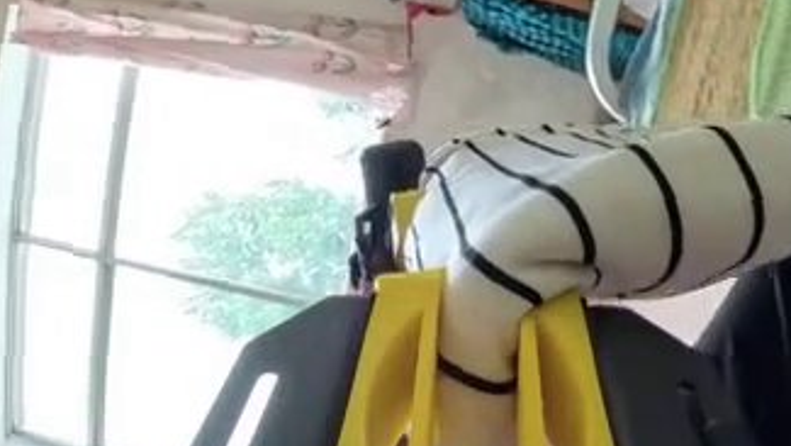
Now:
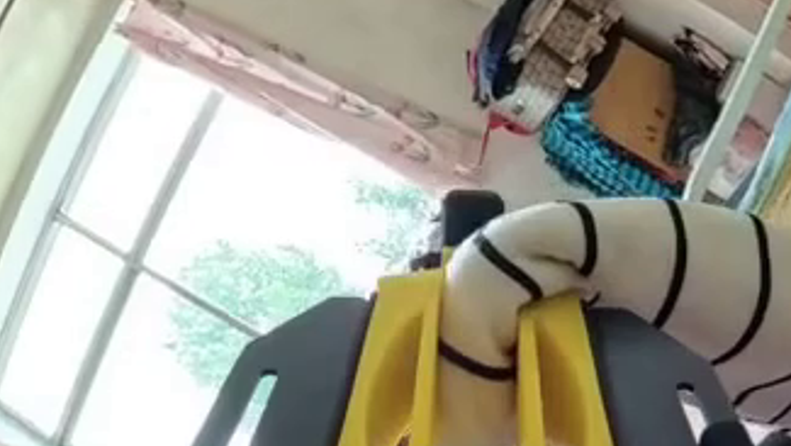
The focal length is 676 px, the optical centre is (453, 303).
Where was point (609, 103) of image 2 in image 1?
out of view
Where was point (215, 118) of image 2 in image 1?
[136, 92]
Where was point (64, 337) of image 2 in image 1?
[64, 350]
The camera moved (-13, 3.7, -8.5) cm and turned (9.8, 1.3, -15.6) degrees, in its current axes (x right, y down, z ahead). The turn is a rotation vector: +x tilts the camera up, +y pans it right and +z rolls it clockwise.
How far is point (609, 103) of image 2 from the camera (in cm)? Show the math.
In image 1: out of view, so can't triangulate
Depth by eye ≈ 213.7 cm
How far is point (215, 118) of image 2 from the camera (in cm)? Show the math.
In image 1: (136, 92)
Lens distortion: too large to triangulate
Depth by eye ≈ 284.7 cm
